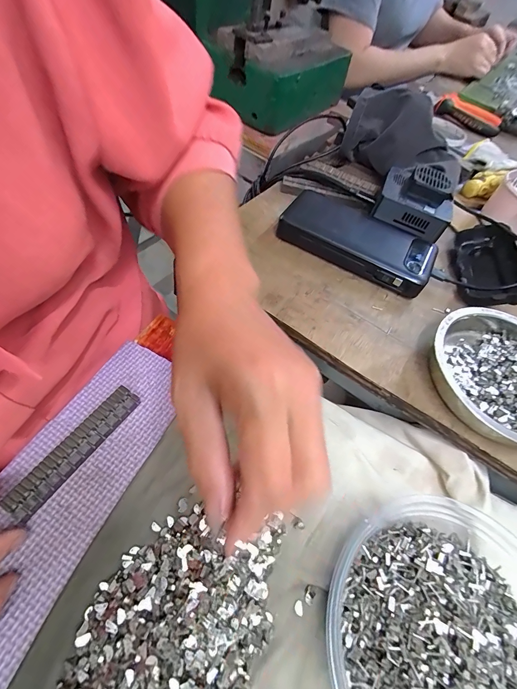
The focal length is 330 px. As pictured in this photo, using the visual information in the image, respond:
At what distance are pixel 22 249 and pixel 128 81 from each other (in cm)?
10.0

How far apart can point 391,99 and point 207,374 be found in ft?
1.308

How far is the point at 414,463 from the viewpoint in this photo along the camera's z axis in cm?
26.8

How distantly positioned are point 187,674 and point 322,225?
334 mm

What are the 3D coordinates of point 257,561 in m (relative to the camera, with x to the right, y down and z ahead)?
(0.000, 0.132, 0.201)

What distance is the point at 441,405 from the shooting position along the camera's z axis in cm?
26.2

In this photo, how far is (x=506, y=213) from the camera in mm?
363

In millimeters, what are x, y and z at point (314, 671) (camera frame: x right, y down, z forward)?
(32, 185, 187)

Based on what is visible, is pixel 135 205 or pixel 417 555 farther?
pixel 135 205

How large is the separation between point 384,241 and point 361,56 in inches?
25.41

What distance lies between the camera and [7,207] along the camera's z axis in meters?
0.152

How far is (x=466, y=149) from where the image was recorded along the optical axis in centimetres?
47.8

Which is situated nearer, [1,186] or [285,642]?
[1,186]

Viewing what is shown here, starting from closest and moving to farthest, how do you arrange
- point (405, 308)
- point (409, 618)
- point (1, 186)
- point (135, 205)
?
point (1, 186) < point (409, 618) < point (135, 205) < point (405, 308)

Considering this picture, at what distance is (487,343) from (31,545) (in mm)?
370

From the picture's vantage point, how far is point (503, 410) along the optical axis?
0.251 meters

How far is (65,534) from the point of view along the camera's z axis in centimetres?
20.1

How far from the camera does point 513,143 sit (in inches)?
22.36

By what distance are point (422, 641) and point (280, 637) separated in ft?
0.248

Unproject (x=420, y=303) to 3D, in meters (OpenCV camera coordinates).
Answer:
(0.156, -0.040, 0.320)

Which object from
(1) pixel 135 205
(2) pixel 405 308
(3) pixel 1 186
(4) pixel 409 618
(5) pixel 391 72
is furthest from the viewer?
(5) pixel 391 72

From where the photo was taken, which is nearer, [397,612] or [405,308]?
[397,612]

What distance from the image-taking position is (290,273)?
318mm
